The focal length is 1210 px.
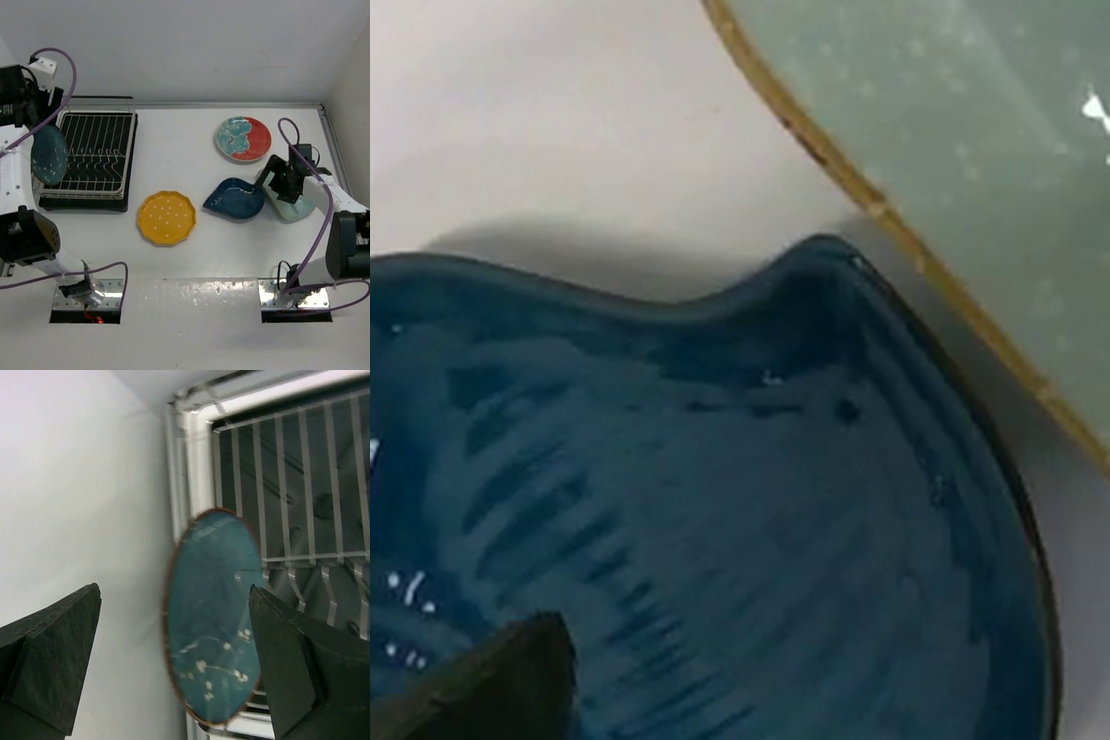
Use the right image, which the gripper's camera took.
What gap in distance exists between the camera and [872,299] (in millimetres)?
172

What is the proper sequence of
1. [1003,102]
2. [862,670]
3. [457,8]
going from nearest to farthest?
1. [1003,102]
2. [862,670]
3. [457,8]

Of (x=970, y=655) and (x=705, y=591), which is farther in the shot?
(x=705, y=591)

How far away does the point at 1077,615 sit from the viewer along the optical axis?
0.204 meters

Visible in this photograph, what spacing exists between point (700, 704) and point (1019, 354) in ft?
0.344

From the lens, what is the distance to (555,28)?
21.8 cm

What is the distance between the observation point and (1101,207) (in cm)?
17.0

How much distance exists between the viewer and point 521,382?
0.717 ft

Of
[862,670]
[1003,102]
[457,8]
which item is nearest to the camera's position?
[1003,102]

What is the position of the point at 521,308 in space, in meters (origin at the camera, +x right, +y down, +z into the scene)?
(-0.034, -0.009, 0.205)

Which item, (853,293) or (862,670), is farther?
(862,670)

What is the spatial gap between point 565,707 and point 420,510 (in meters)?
0.106

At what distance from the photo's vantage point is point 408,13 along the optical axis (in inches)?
9.17

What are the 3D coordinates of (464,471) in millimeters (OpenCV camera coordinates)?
(-51, 19, 237)

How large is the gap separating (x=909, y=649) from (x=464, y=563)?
0.097 metres

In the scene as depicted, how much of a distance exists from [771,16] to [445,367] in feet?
0.291

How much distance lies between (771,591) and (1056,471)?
55mm

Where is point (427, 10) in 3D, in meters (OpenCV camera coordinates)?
(-0.054, -0.063, 0.231)

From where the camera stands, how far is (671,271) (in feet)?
0.732

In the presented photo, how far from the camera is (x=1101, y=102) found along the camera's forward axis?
167 millimetres

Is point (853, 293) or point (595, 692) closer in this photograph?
point (853, 293)

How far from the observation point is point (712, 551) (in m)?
0.219

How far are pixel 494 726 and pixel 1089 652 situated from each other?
119 millimetres
